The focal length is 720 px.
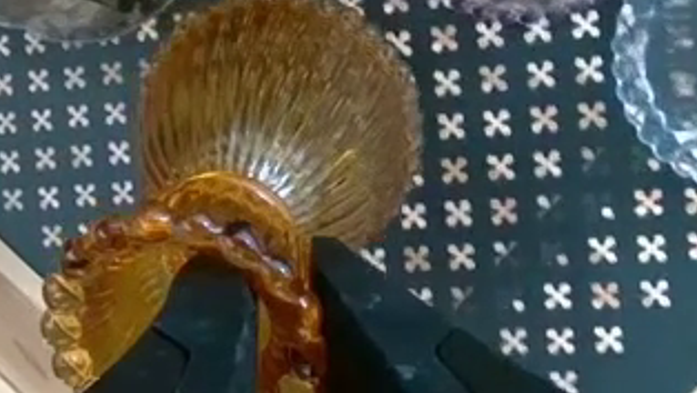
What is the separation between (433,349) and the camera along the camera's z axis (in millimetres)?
73

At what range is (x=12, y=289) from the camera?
339mm

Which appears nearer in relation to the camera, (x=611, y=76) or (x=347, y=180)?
(x=347, y=180)

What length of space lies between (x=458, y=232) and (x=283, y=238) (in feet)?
0.331

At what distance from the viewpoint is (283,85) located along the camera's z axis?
0.440 ft

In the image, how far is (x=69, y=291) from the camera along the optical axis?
0.294ft

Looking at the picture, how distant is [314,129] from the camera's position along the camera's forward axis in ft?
0.427

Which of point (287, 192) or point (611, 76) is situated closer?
point (287, 192)

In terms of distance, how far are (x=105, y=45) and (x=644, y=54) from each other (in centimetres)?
13.4

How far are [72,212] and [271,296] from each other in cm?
12.6

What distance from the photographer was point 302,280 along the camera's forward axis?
92 mm

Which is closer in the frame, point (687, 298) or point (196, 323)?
point (196, 323)

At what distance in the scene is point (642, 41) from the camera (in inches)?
6.99

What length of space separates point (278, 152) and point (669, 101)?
10.1cm

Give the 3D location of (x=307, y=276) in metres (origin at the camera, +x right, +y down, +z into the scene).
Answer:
(-0.006, 0.010, 0.094)

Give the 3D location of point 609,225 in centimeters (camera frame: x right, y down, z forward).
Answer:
(6.2, 0.6, 18.9)

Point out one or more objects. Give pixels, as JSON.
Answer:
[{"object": "amber ribbed glass holder", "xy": [271, 140]}]

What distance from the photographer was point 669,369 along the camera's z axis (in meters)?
0.194
